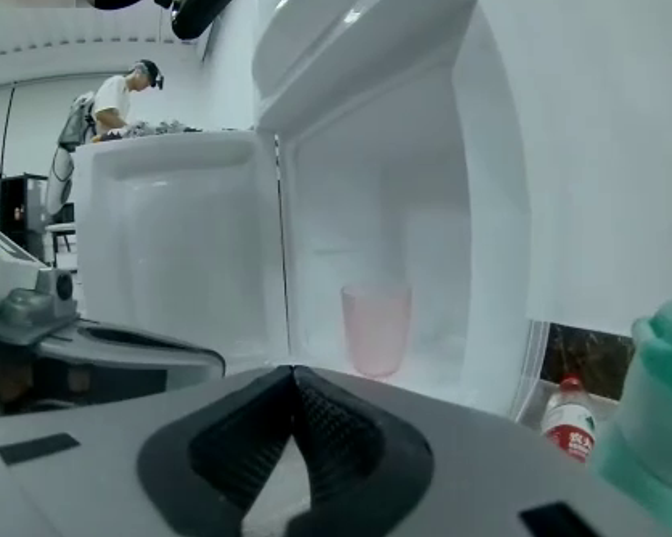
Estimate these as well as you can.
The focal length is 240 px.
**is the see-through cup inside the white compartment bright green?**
no, it's pale pink.

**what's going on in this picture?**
a black gripper points toward an open white compartment with a translucent cup inside, while someone wearing a cap and backpack stands in the background and a bottle with a red cap sits off to the right.

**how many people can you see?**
there's one person in view.

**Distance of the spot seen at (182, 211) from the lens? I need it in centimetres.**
28.7 centimetres

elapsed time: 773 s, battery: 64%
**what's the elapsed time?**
the elapsed time is 773 s.

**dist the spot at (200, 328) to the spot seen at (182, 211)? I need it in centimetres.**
17.1 centimetres

